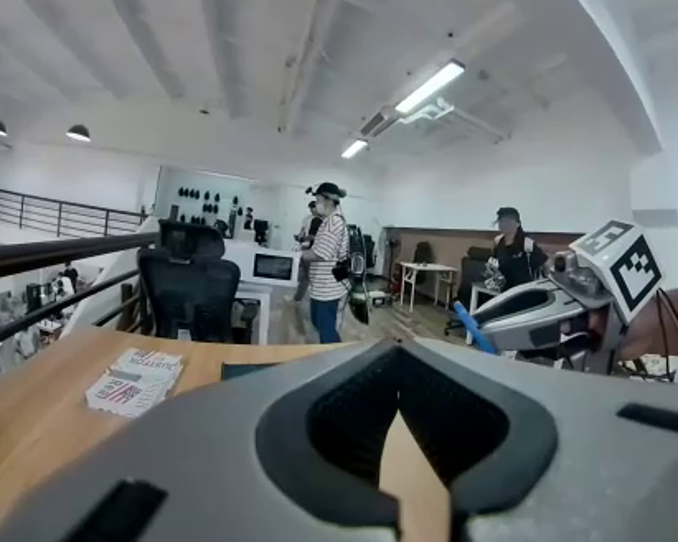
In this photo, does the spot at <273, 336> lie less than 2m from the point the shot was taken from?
No
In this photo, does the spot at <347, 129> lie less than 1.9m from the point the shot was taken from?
No
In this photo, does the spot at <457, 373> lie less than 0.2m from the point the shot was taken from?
Yes
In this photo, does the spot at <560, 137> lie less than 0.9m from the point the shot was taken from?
No
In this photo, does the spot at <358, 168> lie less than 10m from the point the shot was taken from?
Yes
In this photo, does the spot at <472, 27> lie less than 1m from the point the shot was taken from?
No
